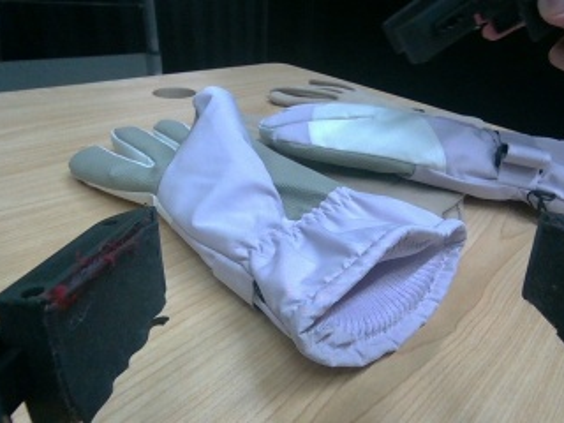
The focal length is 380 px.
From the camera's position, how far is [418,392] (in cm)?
14.3

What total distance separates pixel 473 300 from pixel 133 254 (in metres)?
0.171

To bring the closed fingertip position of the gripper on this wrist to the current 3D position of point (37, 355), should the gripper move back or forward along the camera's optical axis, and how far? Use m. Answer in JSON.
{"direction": "back", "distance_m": 0.054}

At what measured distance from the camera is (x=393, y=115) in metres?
0.271

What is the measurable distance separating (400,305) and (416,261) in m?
0.023

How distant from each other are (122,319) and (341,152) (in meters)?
0.204

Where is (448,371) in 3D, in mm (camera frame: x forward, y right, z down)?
(151, 68, 65)

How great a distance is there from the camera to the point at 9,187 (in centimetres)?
26.0

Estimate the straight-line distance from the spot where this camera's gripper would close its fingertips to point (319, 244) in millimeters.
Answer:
48

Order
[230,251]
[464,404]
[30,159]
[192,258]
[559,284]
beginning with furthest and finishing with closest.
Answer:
1. [30,159]
2. [192,258]
3. [230,251]
4. [464,404]
5. [559,284]

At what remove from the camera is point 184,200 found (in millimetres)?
200

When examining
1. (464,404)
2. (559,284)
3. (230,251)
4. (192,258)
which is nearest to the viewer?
(559,284)

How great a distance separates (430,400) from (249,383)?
0.226ft

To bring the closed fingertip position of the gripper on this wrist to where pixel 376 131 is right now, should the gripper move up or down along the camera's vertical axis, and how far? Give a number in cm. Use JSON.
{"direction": "up", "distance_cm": 6.3}

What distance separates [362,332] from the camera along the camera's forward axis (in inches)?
5.83

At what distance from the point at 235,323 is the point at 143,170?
0.122 meters

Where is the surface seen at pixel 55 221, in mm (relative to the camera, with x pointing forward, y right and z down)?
(230, -131, 6)

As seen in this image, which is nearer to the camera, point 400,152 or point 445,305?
point 445,305

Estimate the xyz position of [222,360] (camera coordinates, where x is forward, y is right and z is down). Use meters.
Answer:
(0.153, -0.023, 0.059)

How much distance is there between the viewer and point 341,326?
0.145 m

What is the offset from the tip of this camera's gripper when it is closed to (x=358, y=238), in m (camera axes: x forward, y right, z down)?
(0.042, 0.014, 0.004)

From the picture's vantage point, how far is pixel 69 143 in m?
0.326

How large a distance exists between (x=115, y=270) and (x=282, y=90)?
435 millimetres

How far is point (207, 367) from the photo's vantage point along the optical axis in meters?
0.150

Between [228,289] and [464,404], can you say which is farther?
[228,289]

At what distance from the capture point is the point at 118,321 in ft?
0.241

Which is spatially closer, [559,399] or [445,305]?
[559,399]
